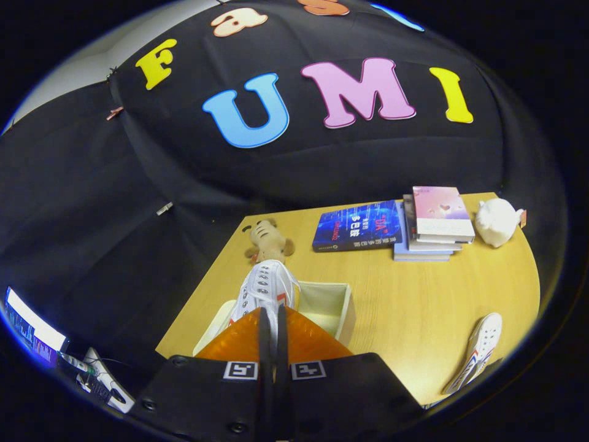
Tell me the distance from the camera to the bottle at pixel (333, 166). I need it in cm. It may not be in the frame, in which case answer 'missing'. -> missing
If I drew a straight line from the point at (241, 267) to the small plush bear at pixel (267, 239), how long would it be? I need it in cm. It may not be in the frame, in which case answer 'missing'. -> 15.7 centimetres
Estimate how far from the lens the point at (321, 291) is. I need it in cm. -> 32.6 centimetres
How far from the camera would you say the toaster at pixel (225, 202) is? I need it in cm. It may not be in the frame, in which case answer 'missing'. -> missing
depth from camera for the white sneaker at pixel (265, 285)
I need it in cm. It may not be in the frame, in which case answer 'missing'. -> 16.1 centimetres
Need depth of the blue book at pixel (356, 226) from the camera. I need it in cm. It may not be in the frame, in which case answer 'missing'. -> 58.7 centimetres
